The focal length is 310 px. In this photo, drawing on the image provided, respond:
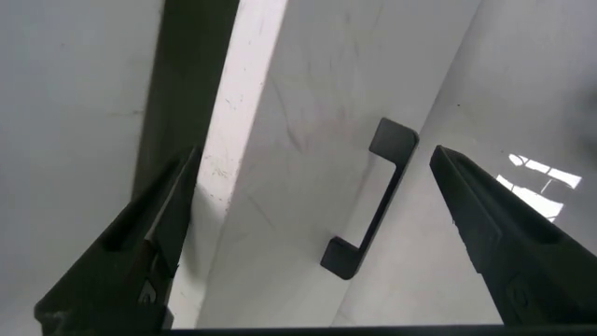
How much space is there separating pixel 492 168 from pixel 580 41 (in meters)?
0.222

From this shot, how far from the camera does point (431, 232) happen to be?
22.65 inches

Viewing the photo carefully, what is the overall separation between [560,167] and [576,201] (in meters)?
0.055

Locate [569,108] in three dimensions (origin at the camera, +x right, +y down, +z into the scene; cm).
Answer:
(42.0, -9.9, 45.8)

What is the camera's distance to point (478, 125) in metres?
0.525

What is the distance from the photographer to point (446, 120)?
55.1cm

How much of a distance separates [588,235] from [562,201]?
0.060 meters

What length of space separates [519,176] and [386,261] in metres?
0.285

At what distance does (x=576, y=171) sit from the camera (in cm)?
45.7

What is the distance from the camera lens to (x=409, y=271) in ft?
1.972

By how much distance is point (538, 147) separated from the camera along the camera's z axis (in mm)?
481

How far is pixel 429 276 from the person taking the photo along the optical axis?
0.582 meters

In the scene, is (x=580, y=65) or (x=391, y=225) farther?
(x=391, y=225)

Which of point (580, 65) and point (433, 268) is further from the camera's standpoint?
point (433, 268)

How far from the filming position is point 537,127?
0.480 metres

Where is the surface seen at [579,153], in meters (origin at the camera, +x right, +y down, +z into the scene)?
(0.433, -0.030, 0.454)

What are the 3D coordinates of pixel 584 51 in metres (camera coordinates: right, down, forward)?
(0.431, -0.182, 0.445)

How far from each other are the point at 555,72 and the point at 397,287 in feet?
1.519

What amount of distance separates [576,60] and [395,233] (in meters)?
0.403

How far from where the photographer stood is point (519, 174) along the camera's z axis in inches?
19.54
